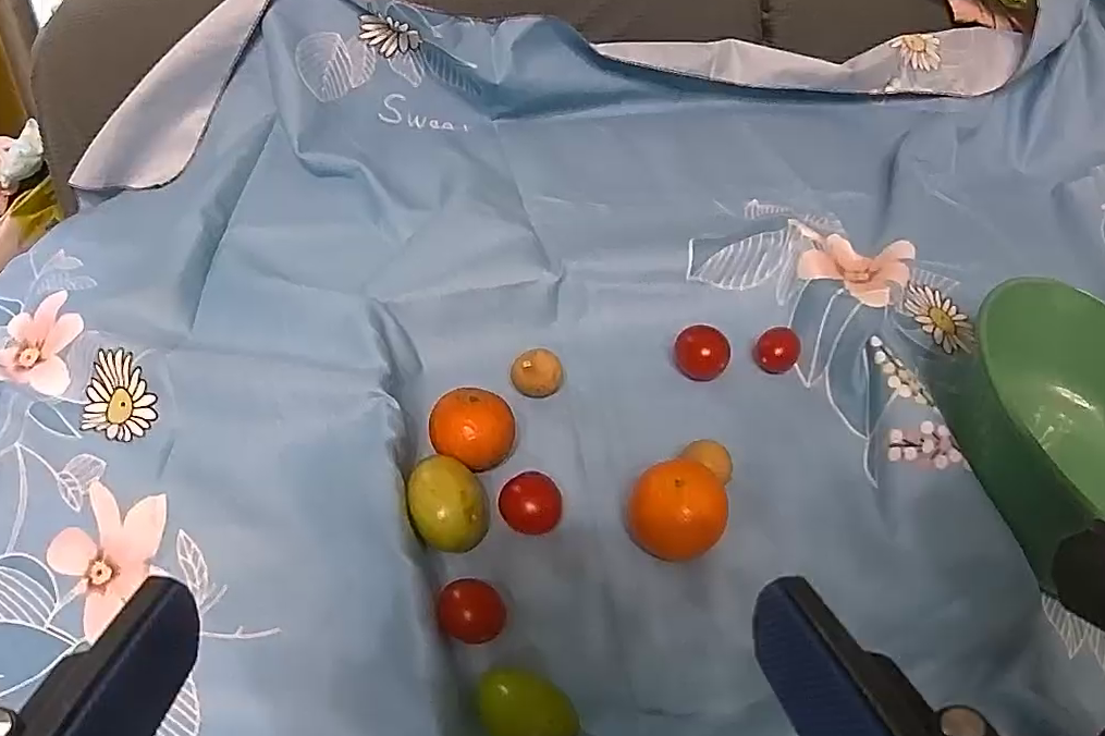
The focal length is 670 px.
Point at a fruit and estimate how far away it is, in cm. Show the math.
Position in the image: (679, 510)
Edges: (677, 457), (677, 561)
Apparent span = 561 - 457 = 104 px
Real span ≈ 4.5 cm
Distance = focal length · real span / apparent span = 670 · 4.5 / 104 = 29.0 cm
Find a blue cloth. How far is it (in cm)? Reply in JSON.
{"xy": [592, 205], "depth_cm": 46.8}
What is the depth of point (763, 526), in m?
0.297
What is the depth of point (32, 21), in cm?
70.6
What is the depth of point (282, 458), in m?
0.327
